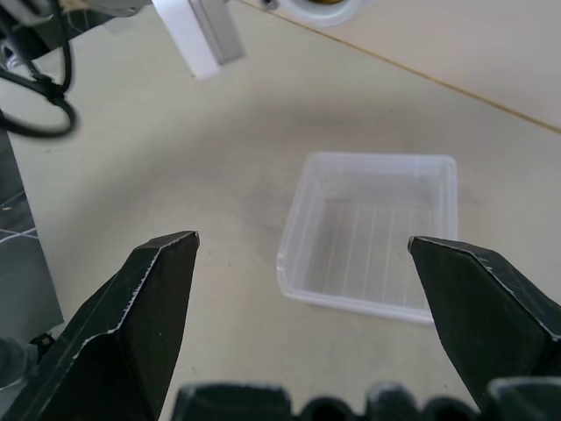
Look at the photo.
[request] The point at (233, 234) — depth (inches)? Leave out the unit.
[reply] 11
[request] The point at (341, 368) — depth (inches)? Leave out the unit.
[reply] 8
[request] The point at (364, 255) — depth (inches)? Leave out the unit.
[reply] 10
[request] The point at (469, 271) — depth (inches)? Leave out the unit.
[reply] 3
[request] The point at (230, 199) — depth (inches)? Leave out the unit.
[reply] 12
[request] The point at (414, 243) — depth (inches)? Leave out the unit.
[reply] 4
